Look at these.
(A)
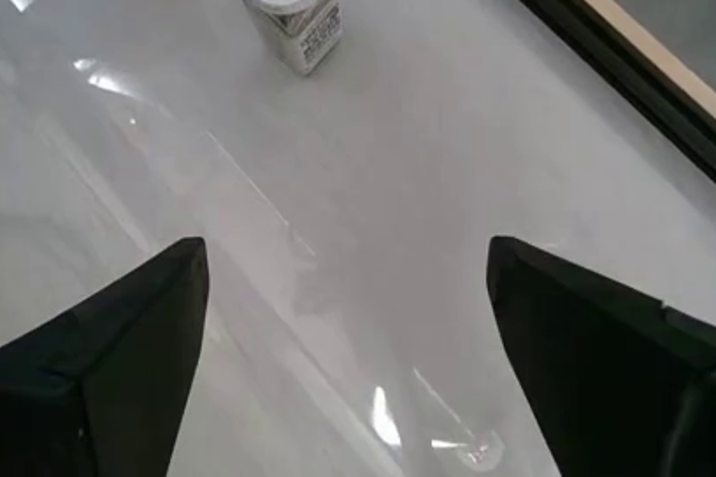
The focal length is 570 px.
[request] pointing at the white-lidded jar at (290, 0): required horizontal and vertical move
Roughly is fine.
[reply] left: 2 cm, up: 3 cm
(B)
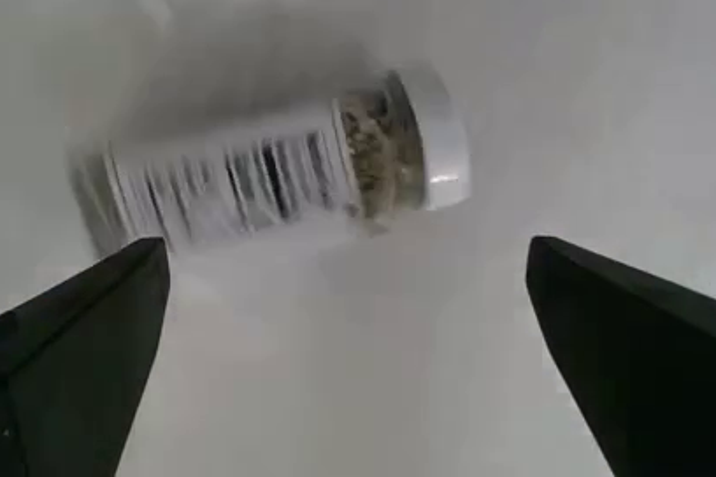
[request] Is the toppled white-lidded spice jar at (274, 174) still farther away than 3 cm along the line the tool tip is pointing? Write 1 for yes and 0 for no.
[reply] 1
